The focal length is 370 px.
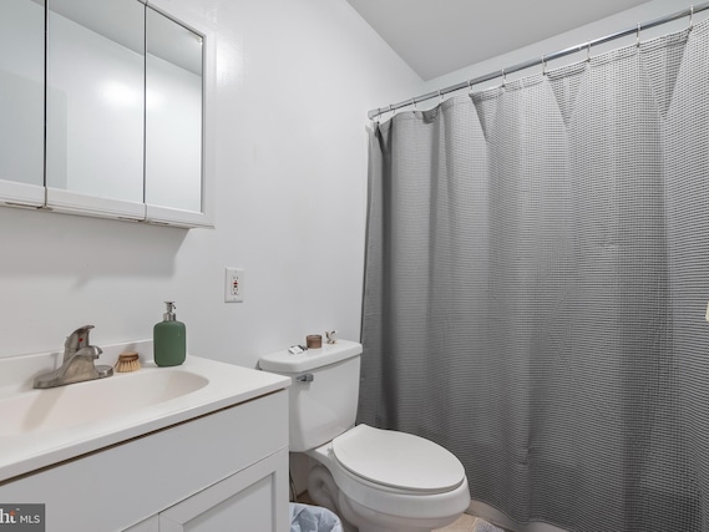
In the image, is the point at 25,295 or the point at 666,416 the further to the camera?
the point at 666,416

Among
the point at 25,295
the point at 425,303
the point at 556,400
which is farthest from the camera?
the point at 425,303

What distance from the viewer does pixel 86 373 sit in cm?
85

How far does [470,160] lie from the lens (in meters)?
1.62

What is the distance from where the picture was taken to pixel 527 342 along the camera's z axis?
1.45 metres

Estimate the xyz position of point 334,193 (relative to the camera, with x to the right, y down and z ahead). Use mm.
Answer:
(-92, -336, 1698)

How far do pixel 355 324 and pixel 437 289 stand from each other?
449 millimetres

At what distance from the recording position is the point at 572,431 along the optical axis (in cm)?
135

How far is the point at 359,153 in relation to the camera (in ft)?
6.10

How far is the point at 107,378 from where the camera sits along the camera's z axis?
0.87 m

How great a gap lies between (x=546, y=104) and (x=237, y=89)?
118 cm

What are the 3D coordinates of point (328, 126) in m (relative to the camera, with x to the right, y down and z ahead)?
(-0.12, -0.63, 1.66)

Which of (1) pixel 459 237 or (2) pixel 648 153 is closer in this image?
(2) pixel 648 153

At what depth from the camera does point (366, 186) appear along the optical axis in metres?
1.92

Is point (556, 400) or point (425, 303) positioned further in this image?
point (425, 303)

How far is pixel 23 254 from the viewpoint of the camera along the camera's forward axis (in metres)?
0.83

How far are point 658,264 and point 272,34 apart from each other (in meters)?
1.61

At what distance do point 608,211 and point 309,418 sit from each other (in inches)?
51.2

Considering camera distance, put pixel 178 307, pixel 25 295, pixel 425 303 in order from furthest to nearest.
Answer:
pixel 425 303, pixel 178 307, pixel 25 295

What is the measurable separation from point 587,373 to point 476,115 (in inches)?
44.8

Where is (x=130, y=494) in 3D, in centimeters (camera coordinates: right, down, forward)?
(-35, 36, 57)

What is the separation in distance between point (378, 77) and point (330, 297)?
4.03 ft

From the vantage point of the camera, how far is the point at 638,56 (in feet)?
4.09
